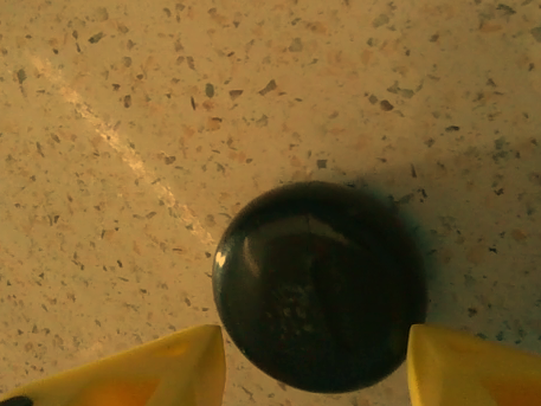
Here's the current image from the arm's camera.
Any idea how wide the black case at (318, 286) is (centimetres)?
about 4.7 cm
